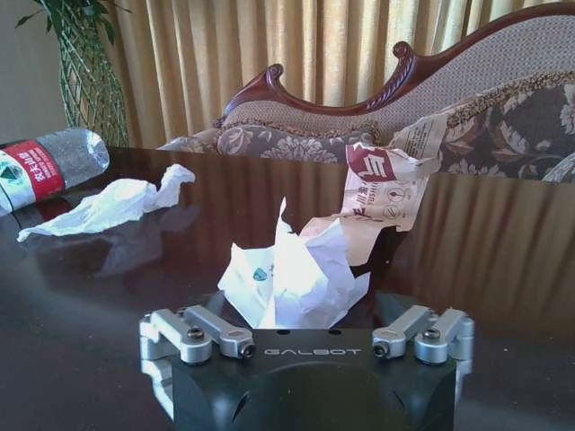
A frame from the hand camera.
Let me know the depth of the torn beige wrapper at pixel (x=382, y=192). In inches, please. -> ~11.7in
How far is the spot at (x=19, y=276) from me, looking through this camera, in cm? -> ~26.5cm
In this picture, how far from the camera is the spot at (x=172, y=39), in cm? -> ~228.8cm
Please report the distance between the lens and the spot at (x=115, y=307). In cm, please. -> ~23.1cm
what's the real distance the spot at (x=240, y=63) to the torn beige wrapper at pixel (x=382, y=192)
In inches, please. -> ~86.2in
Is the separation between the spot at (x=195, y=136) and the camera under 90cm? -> Nope
